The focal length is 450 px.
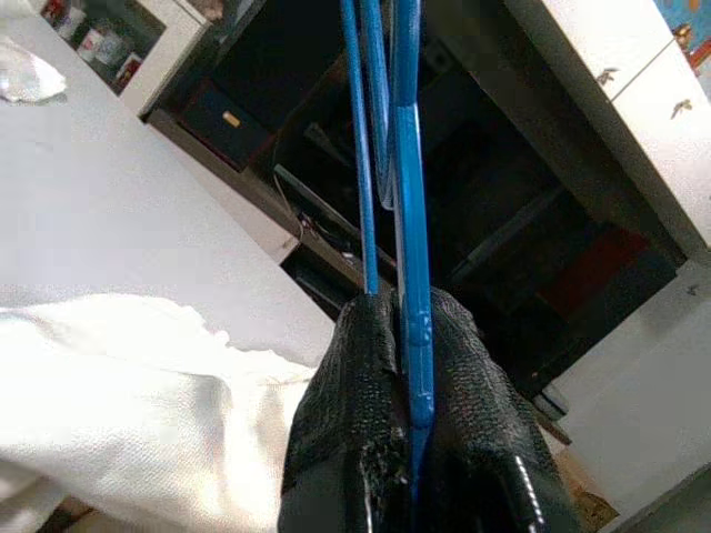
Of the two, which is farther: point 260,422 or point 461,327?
point 260,422

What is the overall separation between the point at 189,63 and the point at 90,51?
239 mm

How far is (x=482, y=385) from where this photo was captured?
6.3 centimetres

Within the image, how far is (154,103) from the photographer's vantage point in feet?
3.88

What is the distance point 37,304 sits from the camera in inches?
11.19

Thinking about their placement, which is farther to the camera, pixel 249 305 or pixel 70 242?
pixel 249 305

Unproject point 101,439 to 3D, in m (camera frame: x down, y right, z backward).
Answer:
(0.063, -0.091, -0.160)

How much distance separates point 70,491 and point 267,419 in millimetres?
78

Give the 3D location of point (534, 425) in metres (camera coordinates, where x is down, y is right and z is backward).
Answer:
(0.023, 0.025, -0.061)

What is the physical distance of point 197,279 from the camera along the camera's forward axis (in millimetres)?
473

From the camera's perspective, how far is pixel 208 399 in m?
0.20

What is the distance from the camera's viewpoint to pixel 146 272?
1.350 ft

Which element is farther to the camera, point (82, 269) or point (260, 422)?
point (82, 269)

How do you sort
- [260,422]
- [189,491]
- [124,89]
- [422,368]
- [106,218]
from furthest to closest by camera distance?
[124,89] > [106,218] > [260,422] > [189,491] > [422,368]

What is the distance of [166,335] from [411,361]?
317 millimetres

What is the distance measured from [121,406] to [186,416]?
0.97 inches

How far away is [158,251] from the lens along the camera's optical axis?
0.46 m

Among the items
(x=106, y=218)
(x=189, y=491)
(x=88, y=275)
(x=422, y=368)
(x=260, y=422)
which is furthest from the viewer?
(x=106, y=218)

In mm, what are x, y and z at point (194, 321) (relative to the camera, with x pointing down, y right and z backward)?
(51, -140, -392)

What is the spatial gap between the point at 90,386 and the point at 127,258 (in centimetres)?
26.2

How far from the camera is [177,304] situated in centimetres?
40.0

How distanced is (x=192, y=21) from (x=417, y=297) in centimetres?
126.2

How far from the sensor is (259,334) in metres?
0.48
